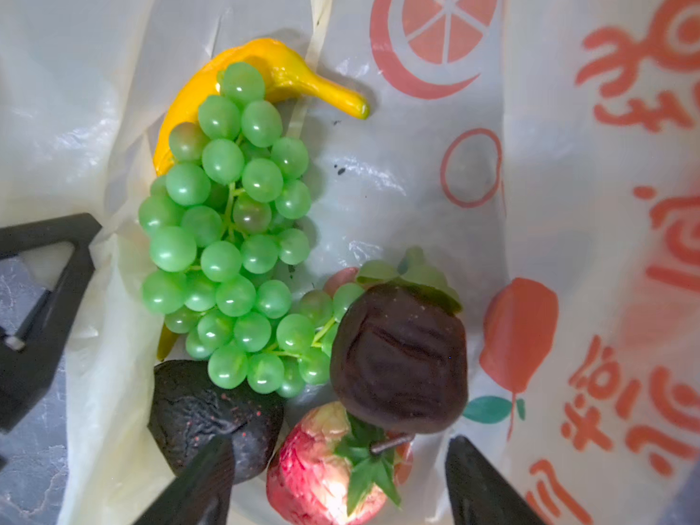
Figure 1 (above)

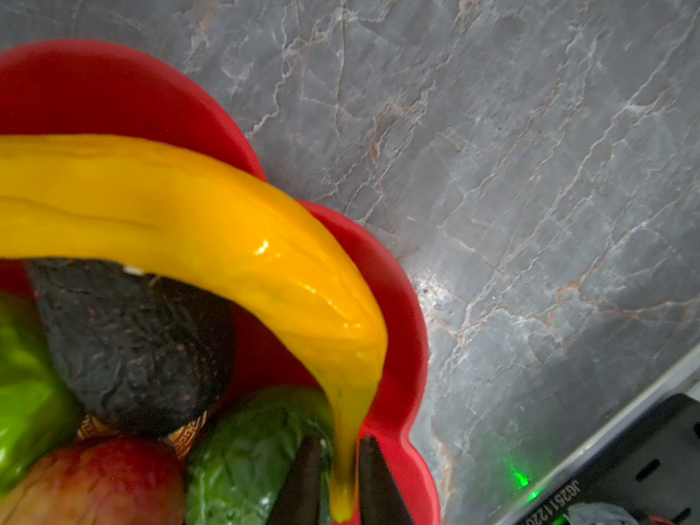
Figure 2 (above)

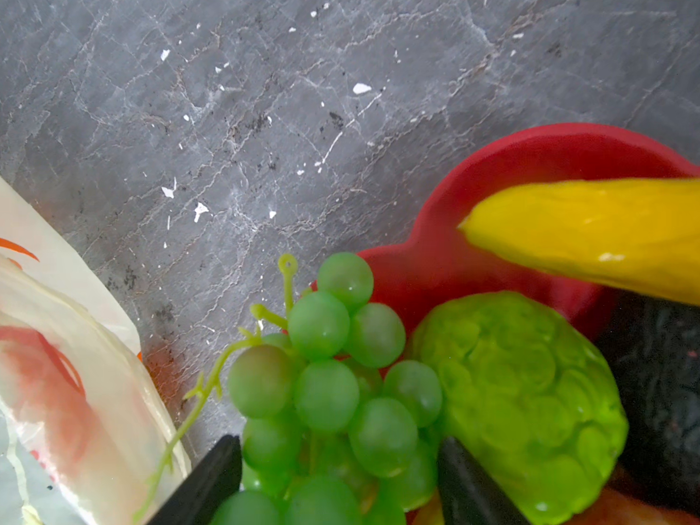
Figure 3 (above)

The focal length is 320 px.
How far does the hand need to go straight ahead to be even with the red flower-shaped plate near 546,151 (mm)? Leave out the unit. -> 48
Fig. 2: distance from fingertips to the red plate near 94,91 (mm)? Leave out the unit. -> 119
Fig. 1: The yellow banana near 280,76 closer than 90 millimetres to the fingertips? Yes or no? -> no
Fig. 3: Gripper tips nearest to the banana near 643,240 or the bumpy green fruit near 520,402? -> bumpy green fruit
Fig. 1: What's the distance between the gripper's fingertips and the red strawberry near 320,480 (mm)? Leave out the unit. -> 52
